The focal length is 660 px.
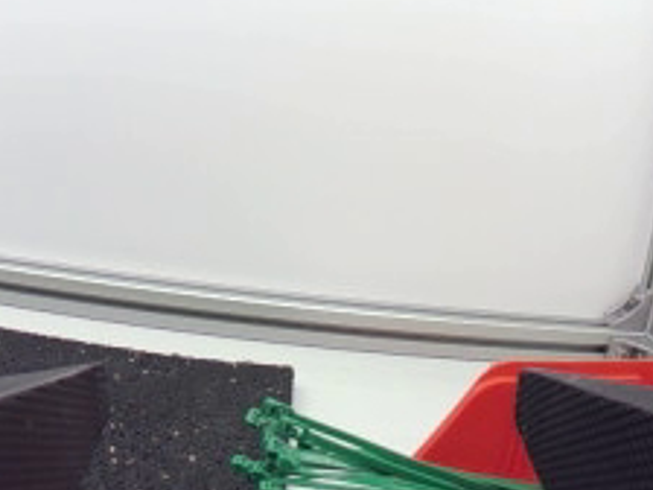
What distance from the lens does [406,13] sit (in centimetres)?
58.1

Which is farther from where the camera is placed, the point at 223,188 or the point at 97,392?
the point at 223,188

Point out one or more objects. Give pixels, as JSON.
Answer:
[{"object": "green cable ties", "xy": [377, 462]}]

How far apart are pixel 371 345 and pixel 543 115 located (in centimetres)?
27.6

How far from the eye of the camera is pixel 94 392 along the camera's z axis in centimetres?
9.5

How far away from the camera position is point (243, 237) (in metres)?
0.63

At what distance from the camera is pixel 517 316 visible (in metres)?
0.65

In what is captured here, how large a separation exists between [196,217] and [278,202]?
8.0 cm

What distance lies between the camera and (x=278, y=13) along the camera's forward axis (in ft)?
1.90

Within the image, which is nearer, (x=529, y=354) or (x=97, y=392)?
(x=97, y=392)

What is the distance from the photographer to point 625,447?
2.80 inches

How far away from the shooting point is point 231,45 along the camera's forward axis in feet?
1.92

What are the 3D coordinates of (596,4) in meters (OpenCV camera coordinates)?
(0.265, -0.232, 0.580)

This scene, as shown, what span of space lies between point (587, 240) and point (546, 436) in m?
0.60

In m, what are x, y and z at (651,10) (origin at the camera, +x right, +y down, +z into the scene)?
(0.329, -0.233, 0.581)

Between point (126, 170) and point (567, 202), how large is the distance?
1.420 ft

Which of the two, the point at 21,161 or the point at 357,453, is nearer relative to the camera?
the point at 357,453

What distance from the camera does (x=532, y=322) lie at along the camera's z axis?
0.64 meters
